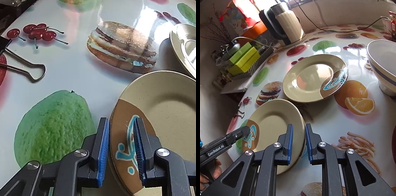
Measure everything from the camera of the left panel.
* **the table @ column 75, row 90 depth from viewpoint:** 157 mm
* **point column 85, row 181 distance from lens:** 69 mm
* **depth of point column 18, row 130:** 130 mm
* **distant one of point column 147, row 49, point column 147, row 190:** Point column 147, row 49
